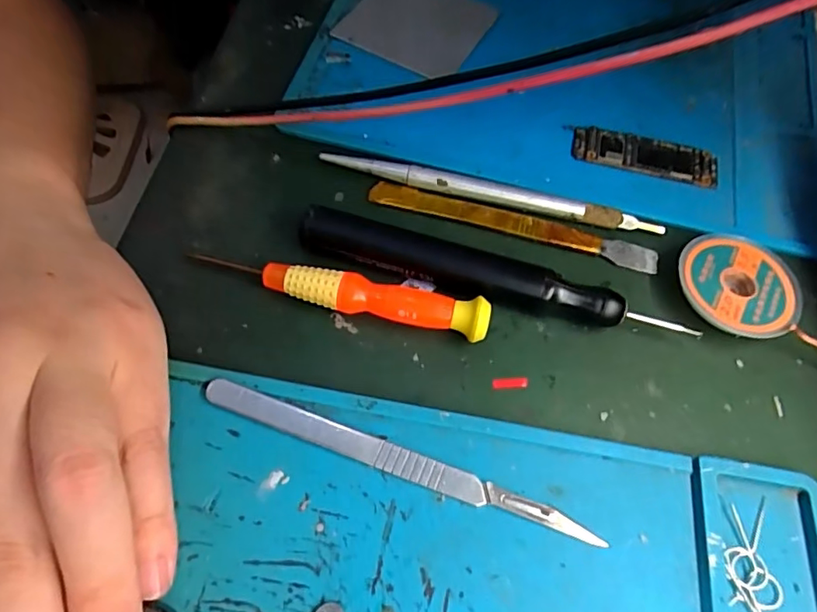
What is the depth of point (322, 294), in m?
0.192
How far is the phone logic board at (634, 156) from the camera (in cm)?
23.7
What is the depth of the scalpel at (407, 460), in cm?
17.3
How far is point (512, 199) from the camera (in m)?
0.220
